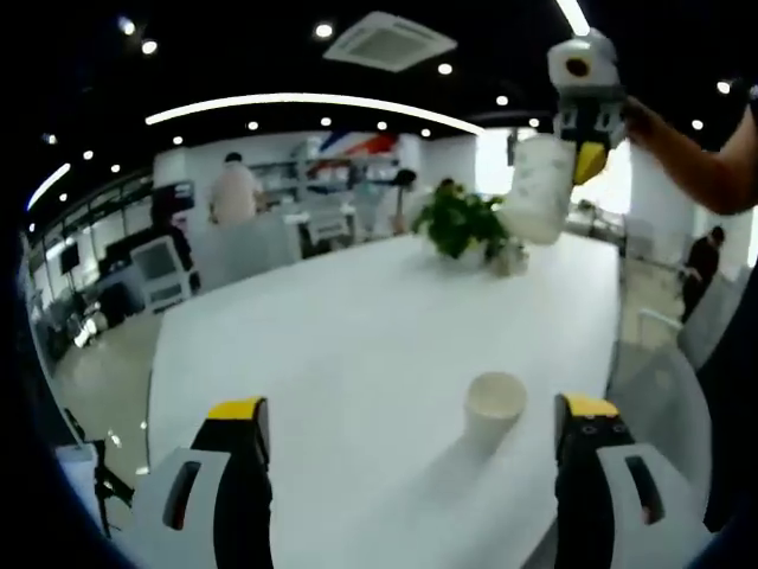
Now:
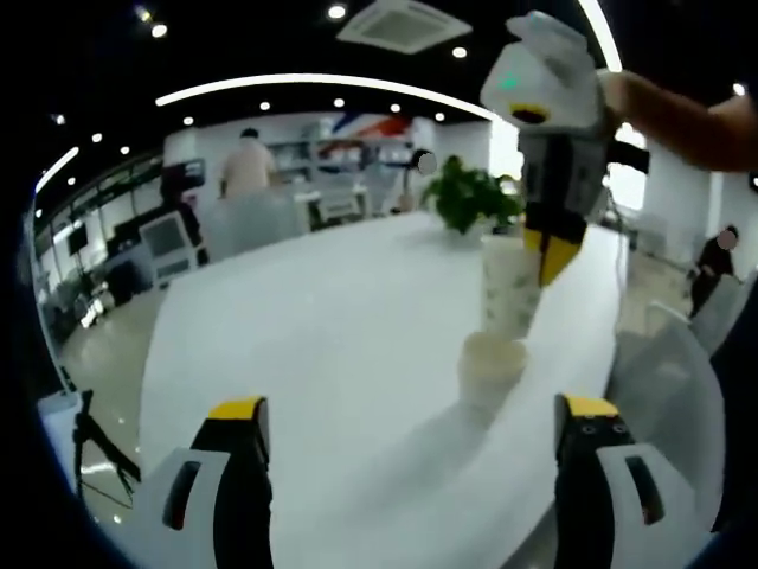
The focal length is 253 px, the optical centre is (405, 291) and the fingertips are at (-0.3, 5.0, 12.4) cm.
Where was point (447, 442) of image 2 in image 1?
[455, 476]
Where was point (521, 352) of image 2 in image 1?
[522, 390]
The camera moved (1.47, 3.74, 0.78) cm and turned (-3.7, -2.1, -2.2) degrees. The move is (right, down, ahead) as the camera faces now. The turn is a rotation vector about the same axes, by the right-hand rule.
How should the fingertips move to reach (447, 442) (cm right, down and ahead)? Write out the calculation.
In image 1: (455, 476)
Lens distortion: too large to triangulate
Estimated depth ≈ 25.6 cm
Right of the camera ≈ 4.9 cm
Down from the camera ≈ 17.7 cm
Offset = (right, down, depth) - fingertips = (4.9, 17.7, 25.6) - (-0.3, 5.0, 12.4) = (5.2, 12.7, 13.2) cm
Between the fingers? no
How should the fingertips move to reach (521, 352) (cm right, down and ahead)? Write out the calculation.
In image 1: (522, 390)
Lens distortion: too large to triangulate
Estimated depth ≈ 24.6 cm
Right of the camera ≈ 12.5 cm
Down from the camera ≈ 6.5 cm
Offset = (right, down, depth) - fingertips = (12.5, 6.5, 24.6) - (-0.3, 5.0, 12.4) = (12.8, 1.5, 12.2) cm
Between the fingers? no
